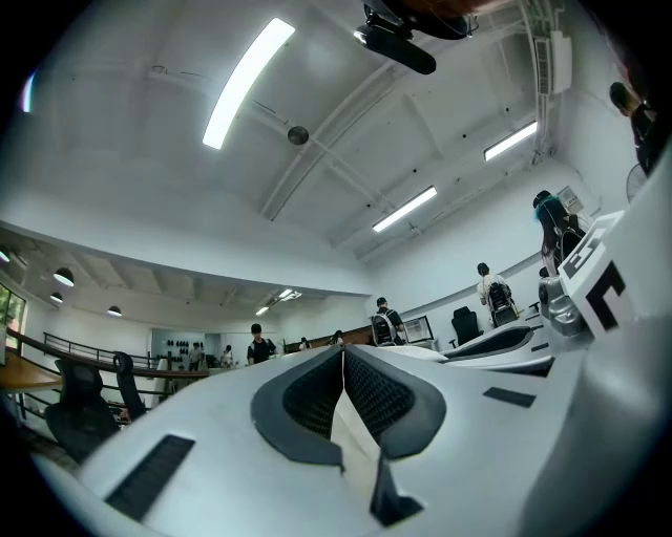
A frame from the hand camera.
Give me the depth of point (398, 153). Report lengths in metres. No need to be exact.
Roughly 2.0 meters

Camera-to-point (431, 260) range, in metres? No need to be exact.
Roughly 3.1 meters

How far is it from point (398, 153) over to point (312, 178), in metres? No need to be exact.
Roughly 1.3 meters

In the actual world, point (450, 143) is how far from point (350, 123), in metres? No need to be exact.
Roughly 1.7 meters

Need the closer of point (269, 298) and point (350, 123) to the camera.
Point (350, 123)

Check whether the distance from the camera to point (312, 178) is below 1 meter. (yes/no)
No

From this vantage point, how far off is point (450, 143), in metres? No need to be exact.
Roughly 1.8 meters

